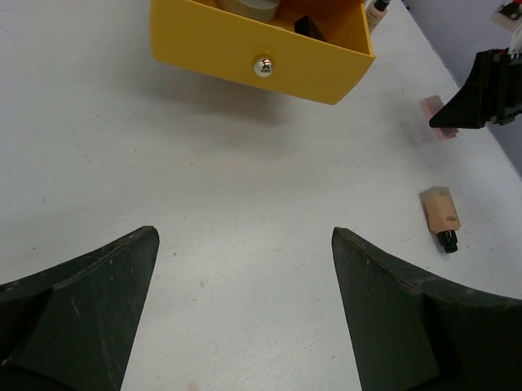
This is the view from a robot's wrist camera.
[request] if the hand moves 12 cm straight ahead, does it still fall short of the tan bottle @ (x=437, y=201)
[reply] yes
[request] Should the hand be moved left or right to match up with the yellow drawer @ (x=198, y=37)?
[reply] left
[request] 12 cm forward along the gripper axis — would that still leave it short of the silver knob?
[reply] yes
[request] Lateral offset, tool tip to the tan bottle @ (x=437, y=201) in centimetres? Positive means right.
[reply] +28.2
[request] Right or left: which way to slide the gripper toward the silver knob?
[reply] right
